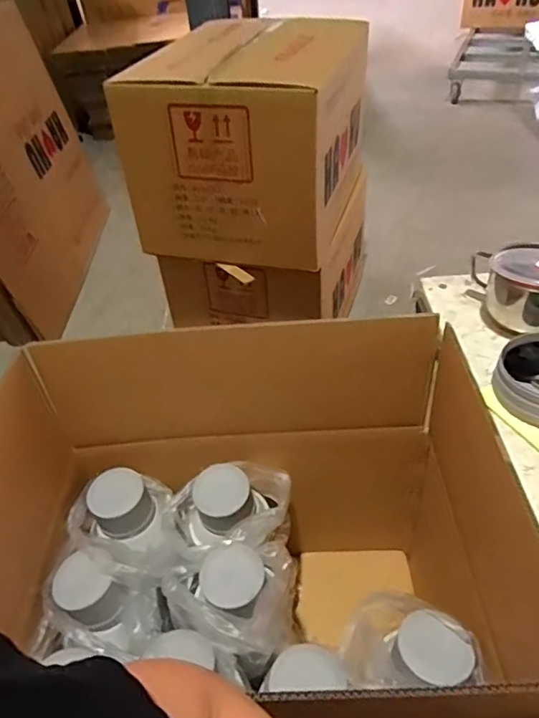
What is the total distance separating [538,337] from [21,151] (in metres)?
1.726

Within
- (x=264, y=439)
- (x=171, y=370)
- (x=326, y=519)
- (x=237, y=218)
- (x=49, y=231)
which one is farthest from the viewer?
(x=49, y=231)

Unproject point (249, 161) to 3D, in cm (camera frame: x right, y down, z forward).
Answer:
(-4.3, -42.9, 118.8)

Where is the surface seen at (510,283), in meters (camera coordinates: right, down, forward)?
(0.378, -0.119, 0.857)

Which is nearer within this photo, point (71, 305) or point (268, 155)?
point (268, 155)

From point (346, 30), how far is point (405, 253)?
1014mm

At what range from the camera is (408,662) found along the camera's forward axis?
0.686m

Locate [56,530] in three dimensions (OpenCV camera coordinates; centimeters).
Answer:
(-34.6, 27.8, 88.6)

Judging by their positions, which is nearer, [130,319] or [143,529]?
[143,529]

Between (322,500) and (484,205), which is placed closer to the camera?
(322,500)

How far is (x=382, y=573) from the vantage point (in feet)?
3.884

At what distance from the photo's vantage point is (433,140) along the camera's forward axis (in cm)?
261.9

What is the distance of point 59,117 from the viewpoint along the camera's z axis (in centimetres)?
217.2

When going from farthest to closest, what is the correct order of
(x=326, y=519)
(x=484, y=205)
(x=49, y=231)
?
(x=484, y=205) > (x=49, y=231) > (x=326, y=519)

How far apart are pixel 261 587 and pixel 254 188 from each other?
0.834m

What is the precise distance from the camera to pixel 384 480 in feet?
3.552

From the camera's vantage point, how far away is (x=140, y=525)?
959 millimetres

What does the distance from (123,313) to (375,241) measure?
1013mm

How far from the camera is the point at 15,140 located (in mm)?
1788

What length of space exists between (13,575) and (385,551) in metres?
0.762

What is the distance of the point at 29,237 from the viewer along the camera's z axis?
5.676 ft

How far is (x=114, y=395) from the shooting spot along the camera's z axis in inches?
37.58

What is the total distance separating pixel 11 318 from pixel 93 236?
0.661 meters
